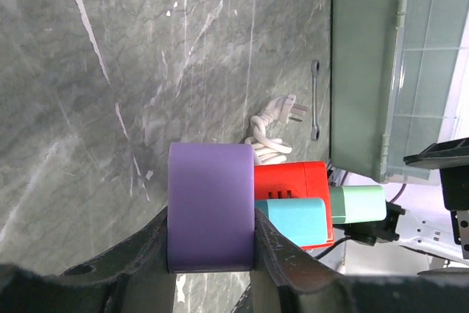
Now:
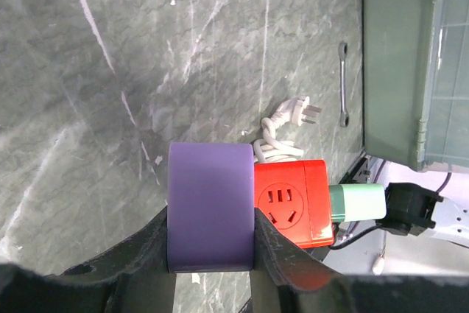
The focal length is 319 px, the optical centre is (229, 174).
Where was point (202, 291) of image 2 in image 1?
[187, 310]
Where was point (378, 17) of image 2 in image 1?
[345, 38]
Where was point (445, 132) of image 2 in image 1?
[404, 147]
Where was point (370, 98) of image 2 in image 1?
[337, 113]
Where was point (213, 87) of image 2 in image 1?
[202, 100]
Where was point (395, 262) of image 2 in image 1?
[354, 268]
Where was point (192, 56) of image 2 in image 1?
[184, 68]
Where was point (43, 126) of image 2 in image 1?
[33, 139]
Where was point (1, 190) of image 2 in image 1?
out of view
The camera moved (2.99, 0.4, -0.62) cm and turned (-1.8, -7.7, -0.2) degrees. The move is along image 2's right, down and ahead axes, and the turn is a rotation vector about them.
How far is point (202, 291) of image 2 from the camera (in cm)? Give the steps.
Match in image 1: (187, 310)
Lens distortion: small
Without the rotation = (187, 310) rotated by (1.8, 7.7, 0.2) degrees = (230, 297)
Shift in x = 230 - 202 = 28 px
Pixels from centre = 230 - 229 = 1 px
Depth = (focal length * move right - pixels from centre * move ahead) / shift = (319 * 2.99 - 1 * (-0.62)) / 28 = (953.81 - (-0.62)) / 28 = 954.43 / 28 = 34.1 cm
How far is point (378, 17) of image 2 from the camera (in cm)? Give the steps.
Match in image 1: (345, 38)
Lens distortion: small
Without the rotation = (345, 38) rotated by (1.8, 7.7, 0.2) degrees = (399, 18)
Shift in x = 399 - 378 = 21 px
Pixels from centre = 399 - 229 = 170 px
Depth = (focal length * move right - pixels from centre * move ahead) / shift = (319 * 2.99 - 170 * (-0.62)) / 21 = (953.81 - (-105.4)) / 21 = 1059.21 / 21 = 50.4 cm
